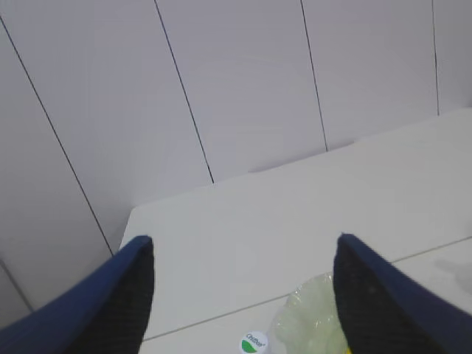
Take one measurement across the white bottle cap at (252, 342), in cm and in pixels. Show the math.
Real size ≈ 2.7 cm
Opposite edges: (240, 342), (268, 342)
Apparent size = 268 - 240 = 28 px
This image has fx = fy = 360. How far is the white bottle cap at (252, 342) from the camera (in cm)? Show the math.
Depth = focal length × real size / apparent size = 360 × 2.7 / 28 = 34.7 cm
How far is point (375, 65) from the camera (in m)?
1.142
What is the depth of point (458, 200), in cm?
79.9
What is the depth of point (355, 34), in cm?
109.2
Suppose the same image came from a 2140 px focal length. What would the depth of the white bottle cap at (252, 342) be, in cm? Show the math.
Depth = focal length × real size / apparent size = 2140 × 2.7 / 28 = 206.4 cm
